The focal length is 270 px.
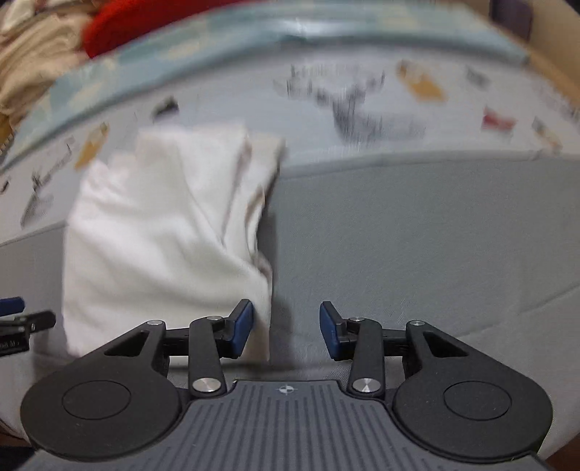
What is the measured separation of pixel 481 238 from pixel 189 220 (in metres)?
0.266

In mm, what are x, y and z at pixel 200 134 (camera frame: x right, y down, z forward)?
(-91, -115, 262)

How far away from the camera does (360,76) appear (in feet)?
1.246

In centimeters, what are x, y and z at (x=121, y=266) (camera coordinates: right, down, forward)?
(-13.9, 1.9, 19.7)

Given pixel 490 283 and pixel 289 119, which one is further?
pixel 289 119

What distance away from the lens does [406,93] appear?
0.344 m

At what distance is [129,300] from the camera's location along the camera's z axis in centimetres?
19.1

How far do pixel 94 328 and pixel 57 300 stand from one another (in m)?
0.129

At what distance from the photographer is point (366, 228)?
240mm

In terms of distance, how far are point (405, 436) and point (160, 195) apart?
252 millimetres

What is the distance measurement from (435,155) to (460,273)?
0.151m

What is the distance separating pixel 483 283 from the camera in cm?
19.5

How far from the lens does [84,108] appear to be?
0.497 meters

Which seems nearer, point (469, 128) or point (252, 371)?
point (252, 371)

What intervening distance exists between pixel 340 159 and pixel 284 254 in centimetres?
12.8

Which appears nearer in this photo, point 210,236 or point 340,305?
point 210,236

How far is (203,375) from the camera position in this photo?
0.061m

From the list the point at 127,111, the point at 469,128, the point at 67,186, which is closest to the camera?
the point at 469,128

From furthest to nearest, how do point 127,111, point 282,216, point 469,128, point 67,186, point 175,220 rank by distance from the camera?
point 127,111 > point 67,186 > point 469,128 > point 282,216 > point 175,220

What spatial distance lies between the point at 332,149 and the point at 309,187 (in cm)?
6.3

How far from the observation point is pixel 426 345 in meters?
0.072

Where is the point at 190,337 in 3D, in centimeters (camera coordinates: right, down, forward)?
(-3.1, 3.1, 8.1)

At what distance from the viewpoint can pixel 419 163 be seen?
0.889ft
